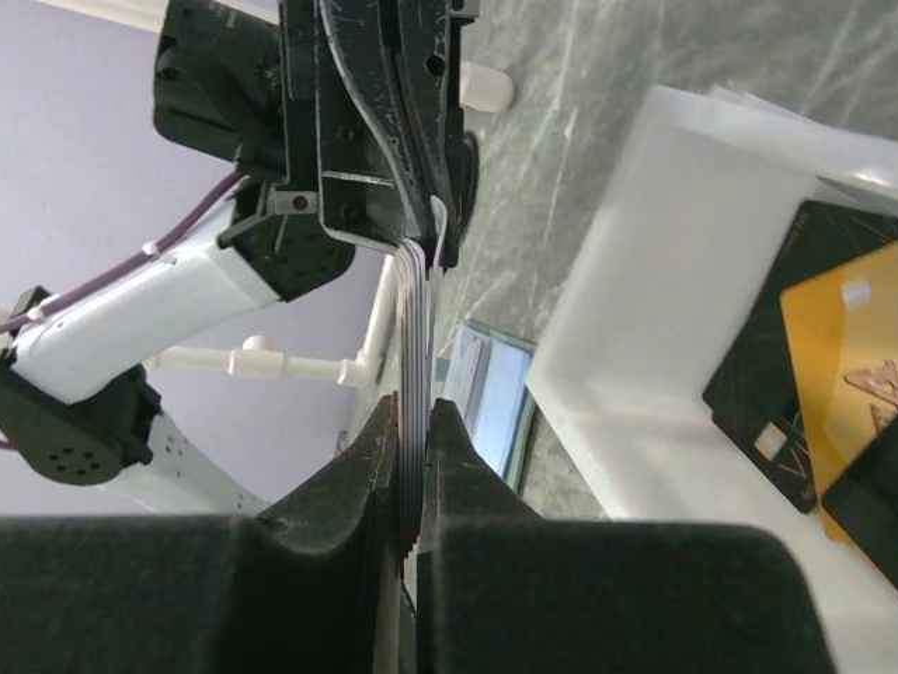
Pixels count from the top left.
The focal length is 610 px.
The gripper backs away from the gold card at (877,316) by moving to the left.
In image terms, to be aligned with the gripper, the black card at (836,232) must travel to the left.
